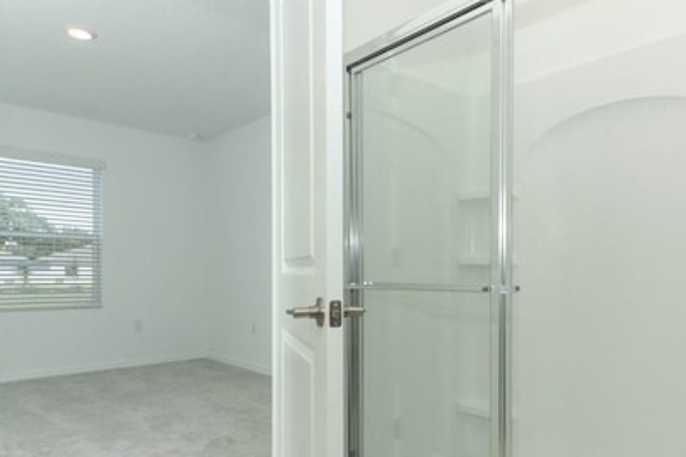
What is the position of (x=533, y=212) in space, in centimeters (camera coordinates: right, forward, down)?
(88, 225, -8)

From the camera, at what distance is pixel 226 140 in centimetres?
588

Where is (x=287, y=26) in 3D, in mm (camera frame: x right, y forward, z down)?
(-170, 1804, -668)

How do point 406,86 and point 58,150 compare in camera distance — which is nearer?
point 406,86

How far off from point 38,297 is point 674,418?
17.8ft

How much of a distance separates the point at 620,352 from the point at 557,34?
1422 millimetres

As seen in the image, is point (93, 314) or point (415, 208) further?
point (93, 314)

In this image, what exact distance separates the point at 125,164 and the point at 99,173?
25 centimetres

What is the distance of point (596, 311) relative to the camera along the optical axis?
6.71ft

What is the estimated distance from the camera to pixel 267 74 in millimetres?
4168

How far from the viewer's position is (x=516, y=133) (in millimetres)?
2321

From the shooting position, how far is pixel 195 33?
350 centimetres

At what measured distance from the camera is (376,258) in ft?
7.07

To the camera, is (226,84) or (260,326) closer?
(226,84)

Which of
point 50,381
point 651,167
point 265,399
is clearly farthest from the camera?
point 50,381

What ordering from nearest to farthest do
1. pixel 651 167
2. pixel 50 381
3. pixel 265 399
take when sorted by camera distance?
pixel 651 167 < pixel 265 399 < pixel 50 381

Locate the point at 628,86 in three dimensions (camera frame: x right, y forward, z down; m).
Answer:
(1.16, 1.96, -0.58)

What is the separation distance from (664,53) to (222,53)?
113 inches

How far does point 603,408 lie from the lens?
6.49 ft

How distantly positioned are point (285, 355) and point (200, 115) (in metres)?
3.92

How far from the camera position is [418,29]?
1.91 m

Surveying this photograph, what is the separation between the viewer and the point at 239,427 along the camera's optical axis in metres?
3.43

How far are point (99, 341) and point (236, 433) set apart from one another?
2.86m
